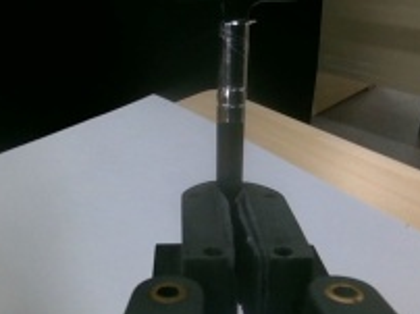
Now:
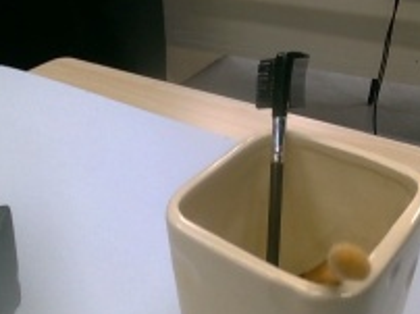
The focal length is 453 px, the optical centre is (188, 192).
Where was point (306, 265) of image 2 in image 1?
out of view
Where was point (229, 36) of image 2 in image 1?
[388, 67]
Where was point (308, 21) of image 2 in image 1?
out of view
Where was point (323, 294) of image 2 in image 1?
out of view
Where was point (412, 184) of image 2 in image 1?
out of view
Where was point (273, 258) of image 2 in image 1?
out of view
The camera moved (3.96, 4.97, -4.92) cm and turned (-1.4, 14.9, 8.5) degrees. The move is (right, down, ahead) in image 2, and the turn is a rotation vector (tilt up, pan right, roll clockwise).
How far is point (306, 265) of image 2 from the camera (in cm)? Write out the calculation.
Match in image 1: out of view, so can't triangulate
Estimated depth ≈ 24.0 cm
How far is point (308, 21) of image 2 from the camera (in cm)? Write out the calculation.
Match in image 1: out of view, so can't triangulate
Estimated depth ≈ 142.7 cm
